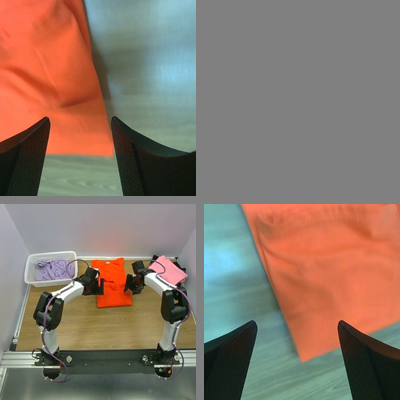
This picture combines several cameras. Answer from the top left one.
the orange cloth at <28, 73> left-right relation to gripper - Left.
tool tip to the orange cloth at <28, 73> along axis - 0.06 meters.
